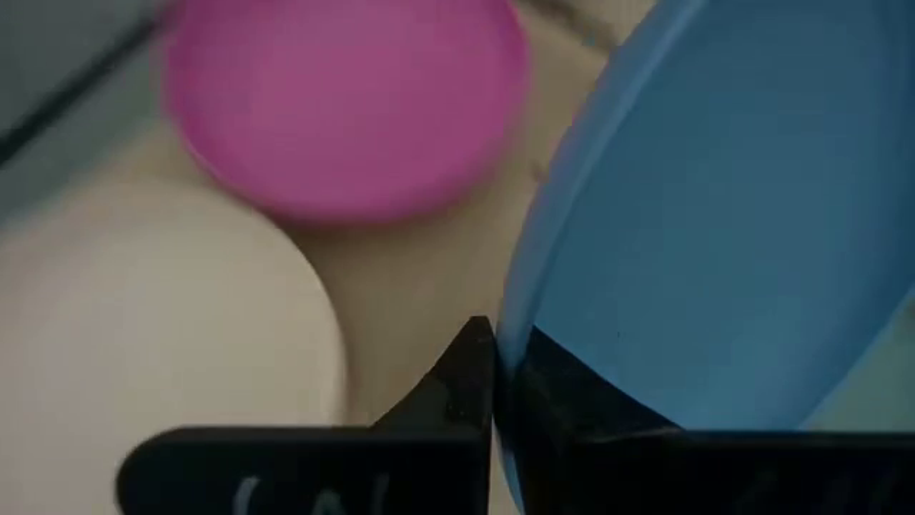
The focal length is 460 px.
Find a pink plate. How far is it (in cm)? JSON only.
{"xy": [345, 100], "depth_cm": 28.0}
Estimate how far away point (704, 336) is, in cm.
14.4
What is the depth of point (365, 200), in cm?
24.6
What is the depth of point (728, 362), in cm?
15.5
